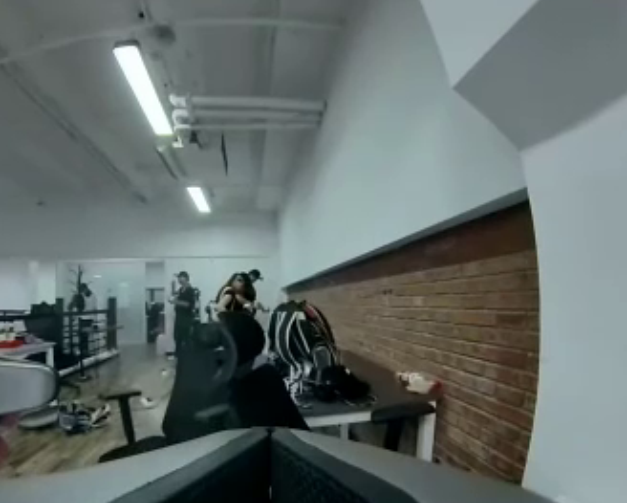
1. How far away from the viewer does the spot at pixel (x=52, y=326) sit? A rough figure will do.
approximately 2.8 m
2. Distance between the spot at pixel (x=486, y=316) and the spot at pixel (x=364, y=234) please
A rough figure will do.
approximately 0.9 m
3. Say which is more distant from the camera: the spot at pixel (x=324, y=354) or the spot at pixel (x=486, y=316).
the spot at pixel (x=324, y=354)
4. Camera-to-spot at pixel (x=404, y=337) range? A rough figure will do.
approximately 1.5 m
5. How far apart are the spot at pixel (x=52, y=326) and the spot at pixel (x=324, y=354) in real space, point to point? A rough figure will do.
approximately 3.8 m
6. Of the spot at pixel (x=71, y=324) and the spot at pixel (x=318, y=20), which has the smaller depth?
the spot at pixel (x=318, y=20)
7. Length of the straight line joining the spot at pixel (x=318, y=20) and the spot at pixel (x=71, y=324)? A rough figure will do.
approximately 4.8 m
